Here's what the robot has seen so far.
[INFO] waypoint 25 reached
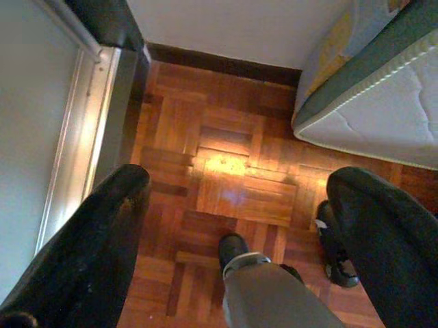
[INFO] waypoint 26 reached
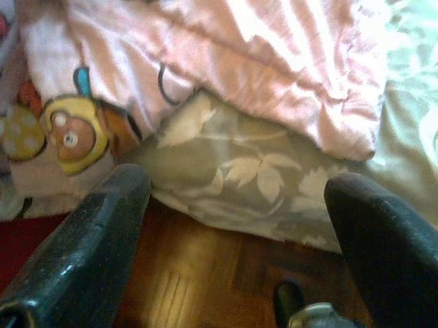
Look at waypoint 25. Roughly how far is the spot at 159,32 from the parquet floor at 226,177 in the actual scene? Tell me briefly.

Roughly 14 inches.

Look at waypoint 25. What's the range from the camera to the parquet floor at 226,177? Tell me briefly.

26 inches from the camera.

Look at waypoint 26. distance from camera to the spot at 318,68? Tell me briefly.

Looks like 11 inches.

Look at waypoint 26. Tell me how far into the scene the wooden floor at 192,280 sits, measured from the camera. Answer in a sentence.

It's roughly 26 inches from the lens.

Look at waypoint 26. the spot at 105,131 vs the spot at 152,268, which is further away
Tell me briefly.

the spot at 152,268

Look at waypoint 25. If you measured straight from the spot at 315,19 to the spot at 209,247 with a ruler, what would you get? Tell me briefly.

Best guess: 20 inches.

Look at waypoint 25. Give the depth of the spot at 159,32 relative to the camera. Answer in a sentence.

It's 22 inches away.

